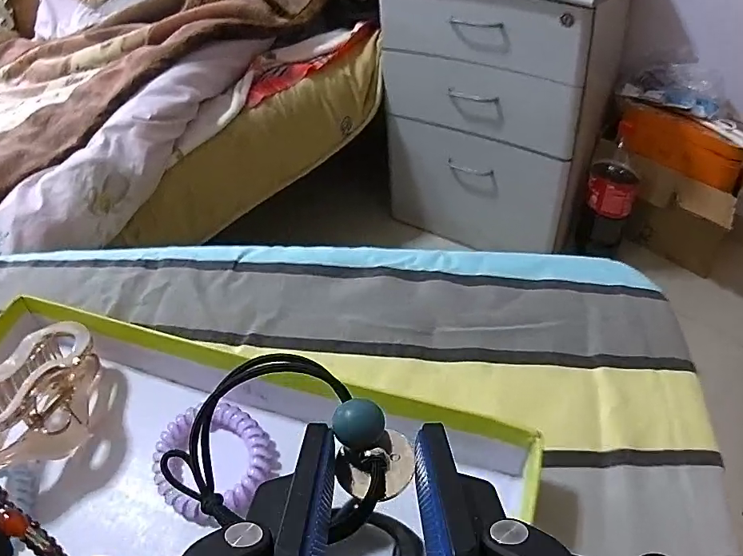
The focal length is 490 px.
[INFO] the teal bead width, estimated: 0.013 metres
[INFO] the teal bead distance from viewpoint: 0.116 metres
